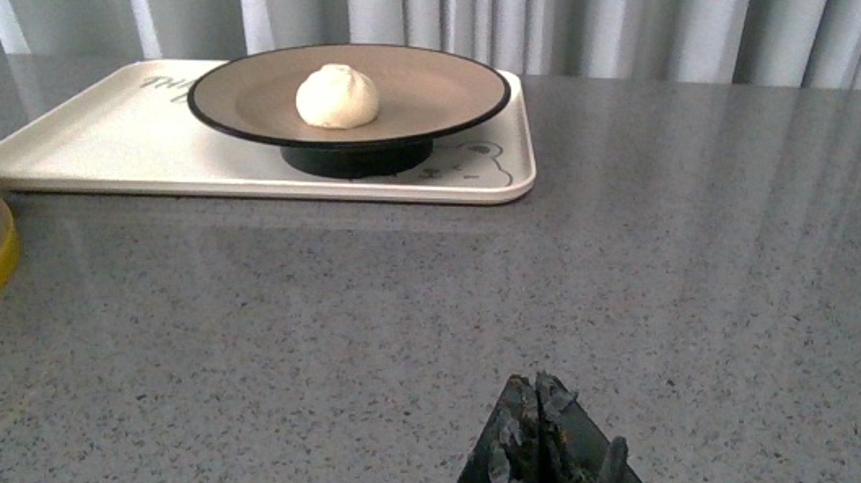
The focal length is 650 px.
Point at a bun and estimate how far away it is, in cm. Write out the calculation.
Pixel: (339, 98)
Endpoints: (297, 96), (378, 96)
Apparent size = 378 - 297 = 81 px
Physical size ~ 5.7 cm
Distance = focal length * physical size / apparent size = 650 * 5.7 / 81 = 45.7 cm
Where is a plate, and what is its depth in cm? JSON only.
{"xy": [446, 95], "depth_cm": 51.0}
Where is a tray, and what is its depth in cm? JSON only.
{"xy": [121, 135], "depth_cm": 50.0}
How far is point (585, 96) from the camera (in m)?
0.621
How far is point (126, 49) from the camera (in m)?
0.742
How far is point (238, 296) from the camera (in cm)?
32.7
